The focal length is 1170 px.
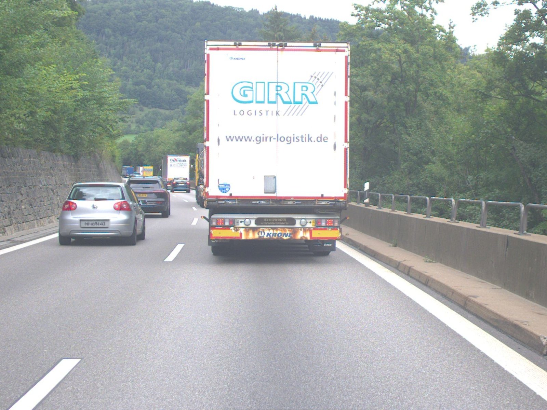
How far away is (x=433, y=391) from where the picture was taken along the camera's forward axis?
8578 millimetres

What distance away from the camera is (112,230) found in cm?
2543

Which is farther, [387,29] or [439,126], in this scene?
[387,29]

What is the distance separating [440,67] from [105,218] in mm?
31262

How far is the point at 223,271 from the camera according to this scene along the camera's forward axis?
19520mm

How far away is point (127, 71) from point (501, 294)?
42.8 m

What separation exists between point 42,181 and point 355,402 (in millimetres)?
28653

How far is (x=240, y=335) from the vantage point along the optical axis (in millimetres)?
11558

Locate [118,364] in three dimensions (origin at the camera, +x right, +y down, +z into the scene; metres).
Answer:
(-1.27, 1.30, 9.62)

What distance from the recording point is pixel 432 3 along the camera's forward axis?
178 feet

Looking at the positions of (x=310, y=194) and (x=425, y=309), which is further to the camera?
(x=310, y=194)

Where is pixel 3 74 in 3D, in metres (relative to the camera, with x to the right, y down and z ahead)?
(-6.90, -3.31, 30.00)

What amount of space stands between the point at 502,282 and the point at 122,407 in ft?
28.7

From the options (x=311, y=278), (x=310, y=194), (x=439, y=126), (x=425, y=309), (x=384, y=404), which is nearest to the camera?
(x=384, y=404)

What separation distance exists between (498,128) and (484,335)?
27.2m

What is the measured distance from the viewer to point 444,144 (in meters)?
46.0

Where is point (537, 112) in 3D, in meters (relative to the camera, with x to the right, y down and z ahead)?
(8.43, -2.93, 37.29)

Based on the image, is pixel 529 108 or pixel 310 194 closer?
pixel 310 194

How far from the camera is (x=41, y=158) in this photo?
37087 millimetres

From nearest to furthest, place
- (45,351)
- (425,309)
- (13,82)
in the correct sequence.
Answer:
(45,351), (425,309), (13,82)

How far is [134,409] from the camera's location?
7882mm

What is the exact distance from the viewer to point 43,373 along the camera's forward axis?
925 cm

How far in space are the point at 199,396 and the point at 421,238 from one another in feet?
49.7
